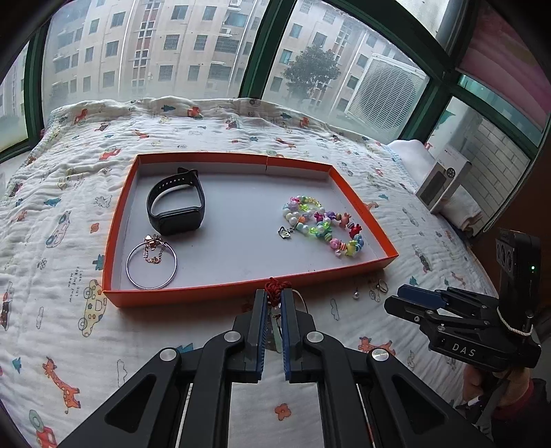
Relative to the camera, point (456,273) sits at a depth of 0.306 metres.
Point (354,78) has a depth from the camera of 0.451 metres.
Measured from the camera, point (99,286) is 0.133 metres away.
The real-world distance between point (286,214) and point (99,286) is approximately 0.217 metres.
